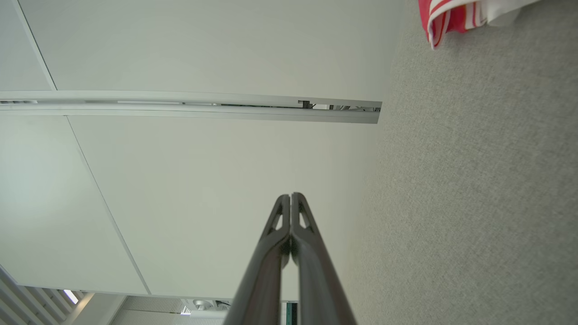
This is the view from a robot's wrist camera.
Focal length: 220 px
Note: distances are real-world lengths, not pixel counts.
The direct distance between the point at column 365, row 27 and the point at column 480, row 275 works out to 618 mm.
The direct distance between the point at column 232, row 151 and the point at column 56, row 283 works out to 1300 mm.
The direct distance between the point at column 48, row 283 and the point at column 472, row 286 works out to 1785 mm.
